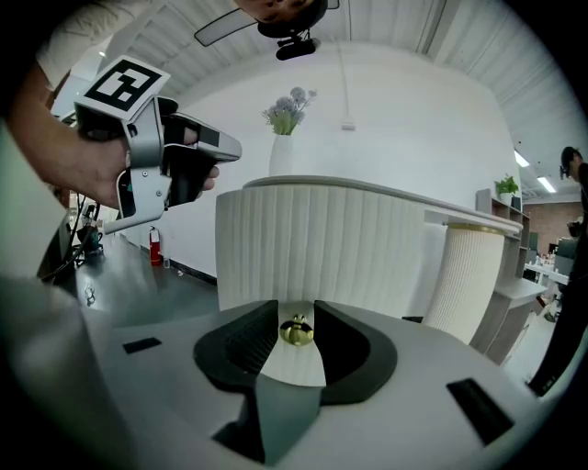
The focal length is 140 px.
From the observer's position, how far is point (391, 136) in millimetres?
690

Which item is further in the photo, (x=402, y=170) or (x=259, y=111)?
(x=259, y=111)

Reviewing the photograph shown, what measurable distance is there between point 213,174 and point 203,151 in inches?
1.87

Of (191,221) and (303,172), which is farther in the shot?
(191,221)

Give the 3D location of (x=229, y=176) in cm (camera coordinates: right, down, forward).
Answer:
(-52.1, -45.8, 100.7)

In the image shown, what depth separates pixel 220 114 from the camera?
39.46 inches

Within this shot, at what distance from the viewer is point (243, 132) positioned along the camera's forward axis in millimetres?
952

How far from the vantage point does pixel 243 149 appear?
3.159 feet

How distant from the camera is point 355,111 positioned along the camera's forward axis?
2.393 feet

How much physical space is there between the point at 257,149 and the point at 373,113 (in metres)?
0.873

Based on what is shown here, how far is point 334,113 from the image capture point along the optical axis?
30.12 inches

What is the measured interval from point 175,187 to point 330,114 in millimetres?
1079

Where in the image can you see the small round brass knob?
[296,330]

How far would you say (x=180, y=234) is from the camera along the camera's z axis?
1193 mm

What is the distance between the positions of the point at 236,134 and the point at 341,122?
82.9cm

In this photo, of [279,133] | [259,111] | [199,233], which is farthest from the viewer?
[199,233]

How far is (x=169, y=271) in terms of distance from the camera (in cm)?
121.1

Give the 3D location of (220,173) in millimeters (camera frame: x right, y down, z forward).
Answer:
(-611, -499, 1027)
